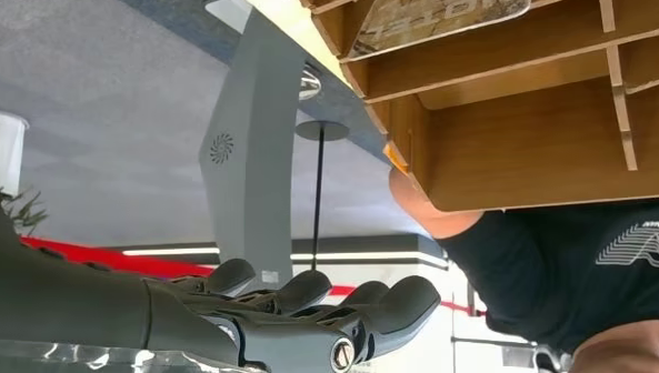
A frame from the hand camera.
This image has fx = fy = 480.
> Pick the nearer of the spot at pixel column 460, row 165 and the spot at pixel column 496, row 256.
I'd say the spot at pixel column 460, row 165.
> whether the spot at pixel column 571, row 316 is farther from the viewer than the spot at pixel column 462, row 165
Yes or no?
Yes.
> Work out how far the spot at pixel column 512, row 312 is from the camera's viewpoint.
It's roughly 79.0 cm from the lens.
